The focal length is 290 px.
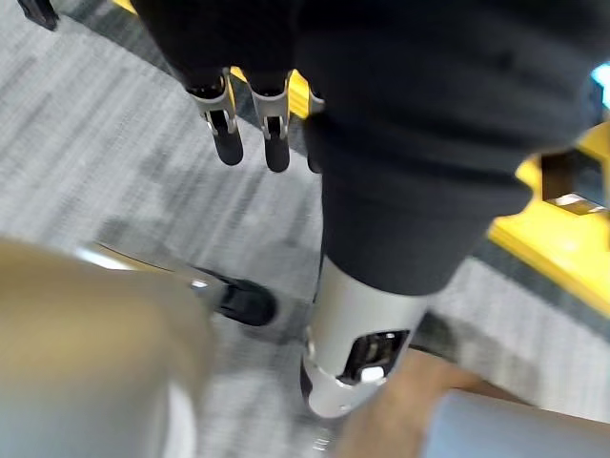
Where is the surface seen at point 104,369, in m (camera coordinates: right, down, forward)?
(-0.095, 0.061, 0.131)

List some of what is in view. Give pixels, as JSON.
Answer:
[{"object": "grey floor", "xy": [96, 143]}]

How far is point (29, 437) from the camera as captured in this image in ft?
0.364

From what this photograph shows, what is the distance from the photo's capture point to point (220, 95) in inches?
5.34

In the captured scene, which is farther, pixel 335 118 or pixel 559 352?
pixel 559 352

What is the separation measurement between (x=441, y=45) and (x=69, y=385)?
0.564ft

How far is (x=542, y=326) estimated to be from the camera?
0.717m

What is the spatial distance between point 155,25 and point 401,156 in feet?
0.231

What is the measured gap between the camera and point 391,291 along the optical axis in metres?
0.066

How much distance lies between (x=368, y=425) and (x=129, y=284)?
48.8 centimetres

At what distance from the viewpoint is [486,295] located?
2.197 feet

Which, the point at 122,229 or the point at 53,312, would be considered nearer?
the point at 53,312

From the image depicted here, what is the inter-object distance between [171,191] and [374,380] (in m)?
0.558

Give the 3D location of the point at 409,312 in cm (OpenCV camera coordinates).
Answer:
(2.3, 1.8, 7.0)

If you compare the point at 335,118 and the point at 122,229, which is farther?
the point at 122,229

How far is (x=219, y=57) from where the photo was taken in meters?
0.078

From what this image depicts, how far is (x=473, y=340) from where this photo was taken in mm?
633

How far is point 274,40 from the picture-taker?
0.067 metres
